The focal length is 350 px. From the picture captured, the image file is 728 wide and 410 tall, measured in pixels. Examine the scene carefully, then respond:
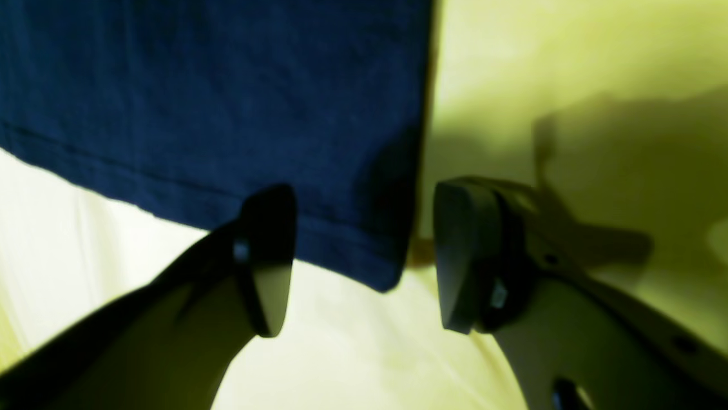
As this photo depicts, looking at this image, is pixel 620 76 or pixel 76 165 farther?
pixel 76 165

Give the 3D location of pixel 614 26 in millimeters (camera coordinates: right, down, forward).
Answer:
(64, -45, 88)

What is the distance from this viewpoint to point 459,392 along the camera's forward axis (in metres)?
0.148

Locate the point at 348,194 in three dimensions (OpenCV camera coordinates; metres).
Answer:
(-0.006, -0.004, 0.143)

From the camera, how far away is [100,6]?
17.7 centimetres

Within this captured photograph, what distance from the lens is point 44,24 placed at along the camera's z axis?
20.5cm

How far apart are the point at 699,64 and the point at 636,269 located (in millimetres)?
57

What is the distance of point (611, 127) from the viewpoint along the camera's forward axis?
0.310 feet

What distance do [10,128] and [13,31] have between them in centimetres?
8.2

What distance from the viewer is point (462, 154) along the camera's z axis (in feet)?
0.381

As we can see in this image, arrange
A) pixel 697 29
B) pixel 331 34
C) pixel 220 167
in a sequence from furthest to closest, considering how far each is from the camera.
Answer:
1. pixel 220 167
2. pixel 331 34
3. pixel 697 29

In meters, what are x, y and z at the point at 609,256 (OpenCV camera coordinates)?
(0.076, 0.016, 0.105)

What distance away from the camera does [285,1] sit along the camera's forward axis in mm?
129

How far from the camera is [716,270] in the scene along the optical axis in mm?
93

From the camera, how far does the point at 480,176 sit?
0.116m

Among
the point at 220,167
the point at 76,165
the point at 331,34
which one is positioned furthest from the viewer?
the point at 76,165

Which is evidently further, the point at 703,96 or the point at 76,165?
the point at 76,165

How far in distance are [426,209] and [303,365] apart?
0.402ft

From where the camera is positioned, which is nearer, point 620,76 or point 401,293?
point 620,76

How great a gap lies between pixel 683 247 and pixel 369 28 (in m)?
0.115

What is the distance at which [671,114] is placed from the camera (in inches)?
3.45

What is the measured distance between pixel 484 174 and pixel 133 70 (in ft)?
0.587
